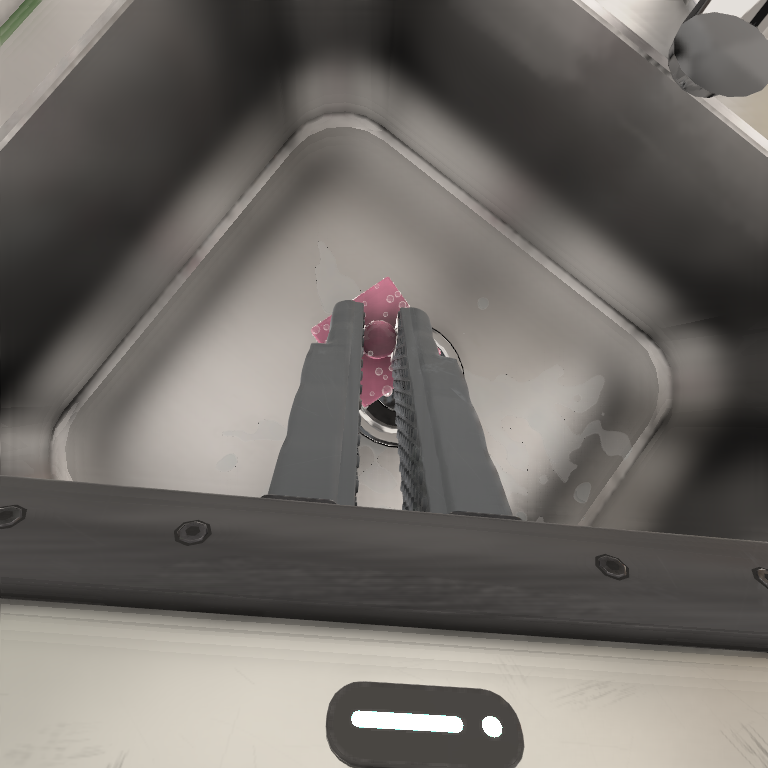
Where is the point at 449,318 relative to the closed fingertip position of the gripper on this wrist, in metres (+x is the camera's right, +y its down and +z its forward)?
(0.049, -0.027, 0.170)

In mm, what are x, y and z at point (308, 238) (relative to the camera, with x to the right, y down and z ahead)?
(-53, -103, 372)

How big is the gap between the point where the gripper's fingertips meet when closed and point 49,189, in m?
0.156

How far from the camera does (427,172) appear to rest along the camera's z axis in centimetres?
38.1

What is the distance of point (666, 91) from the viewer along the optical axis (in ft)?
0.731

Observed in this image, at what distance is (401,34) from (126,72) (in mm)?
152

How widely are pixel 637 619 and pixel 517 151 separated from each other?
0.983 feet

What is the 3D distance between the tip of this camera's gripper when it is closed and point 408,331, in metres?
0.030

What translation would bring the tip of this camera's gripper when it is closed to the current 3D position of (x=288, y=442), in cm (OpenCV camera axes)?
(-1.8, 3.2, -9.6)

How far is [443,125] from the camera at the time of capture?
0.334 metres

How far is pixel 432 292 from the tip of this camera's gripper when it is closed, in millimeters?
180

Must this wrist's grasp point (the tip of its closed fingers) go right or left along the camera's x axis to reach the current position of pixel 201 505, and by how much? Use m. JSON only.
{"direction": "left", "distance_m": 0.024}

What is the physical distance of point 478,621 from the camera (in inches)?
2.52

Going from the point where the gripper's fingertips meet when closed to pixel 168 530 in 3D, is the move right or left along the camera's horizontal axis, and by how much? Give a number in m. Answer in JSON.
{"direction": "left", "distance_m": 0.027}

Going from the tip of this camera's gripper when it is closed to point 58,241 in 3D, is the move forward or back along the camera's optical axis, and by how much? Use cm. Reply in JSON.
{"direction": "forward", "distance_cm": 4.2}

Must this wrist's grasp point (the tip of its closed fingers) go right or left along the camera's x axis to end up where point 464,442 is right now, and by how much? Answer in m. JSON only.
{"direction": "right", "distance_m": 0.021}

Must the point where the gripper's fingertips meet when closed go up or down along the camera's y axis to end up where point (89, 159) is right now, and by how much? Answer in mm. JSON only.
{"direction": "up", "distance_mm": 80}

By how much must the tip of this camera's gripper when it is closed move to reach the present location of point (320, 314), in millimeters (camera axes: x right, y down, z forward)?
(-42, -29, 162)

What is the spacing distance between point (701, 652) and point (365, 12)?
1.091 ft

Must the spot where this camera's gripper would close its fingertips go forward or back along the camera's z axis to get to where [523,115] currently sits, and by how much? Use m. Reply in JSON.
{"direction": "forward", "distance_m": 0.078}
